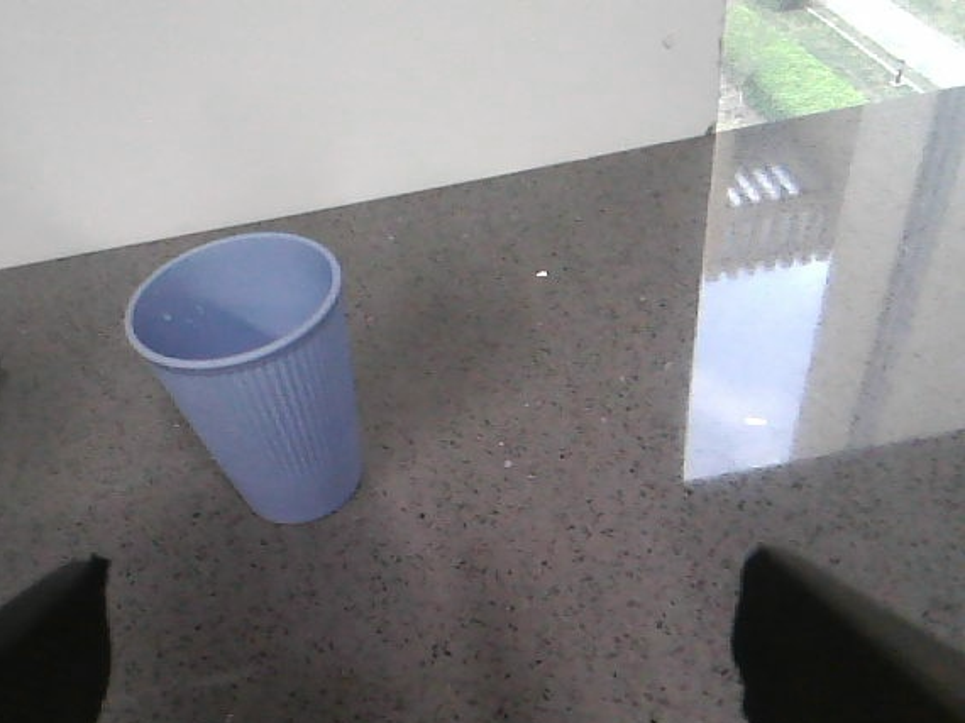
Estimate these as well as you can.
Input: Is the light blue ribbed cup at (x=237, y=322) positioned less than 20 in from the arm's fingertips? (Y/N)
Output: Y
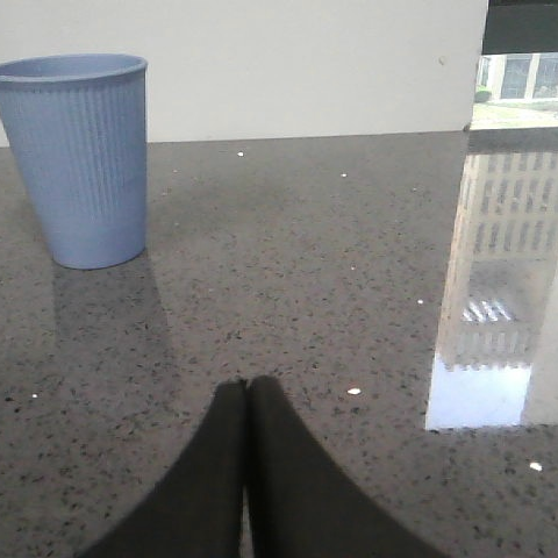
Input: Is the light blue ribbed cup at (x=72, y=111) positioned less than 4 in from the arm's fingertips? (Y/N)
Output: N
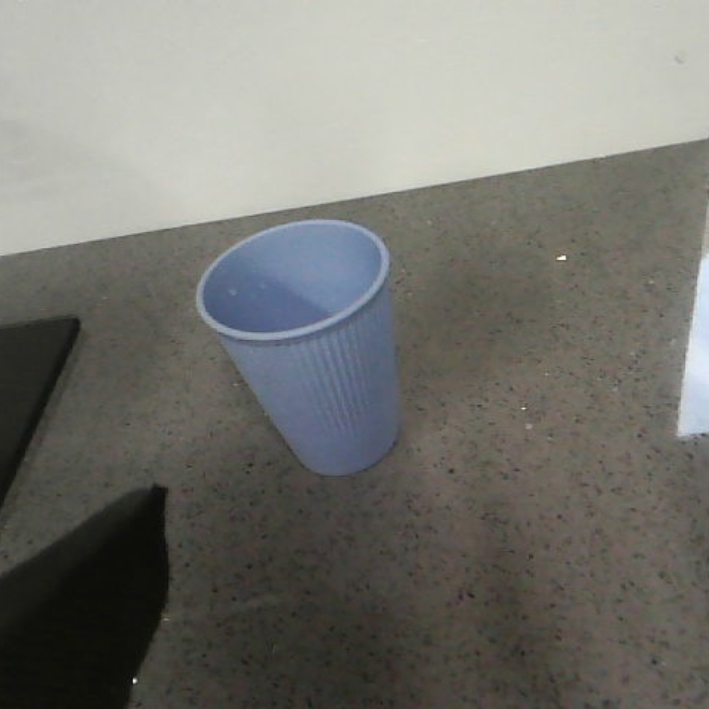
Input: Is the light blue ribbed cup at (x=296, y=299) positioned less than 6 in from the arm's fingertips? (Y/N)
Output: N
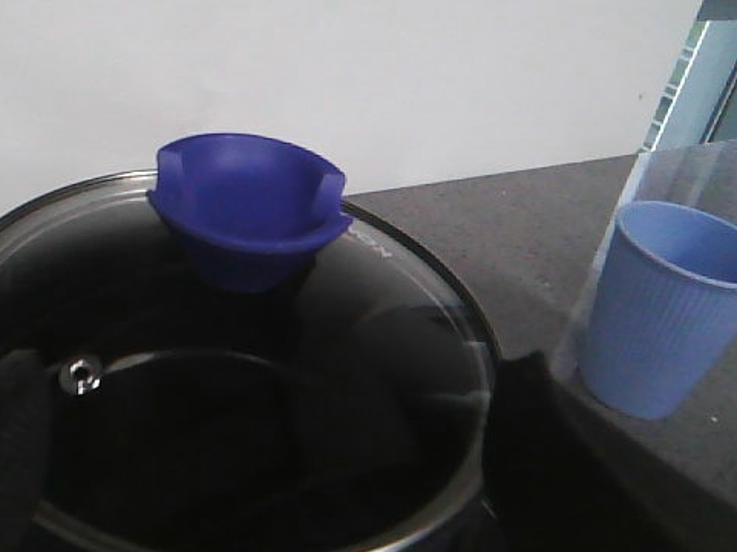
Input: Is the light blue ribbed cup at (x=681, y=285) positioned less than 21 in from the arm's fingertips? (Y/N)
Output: Y
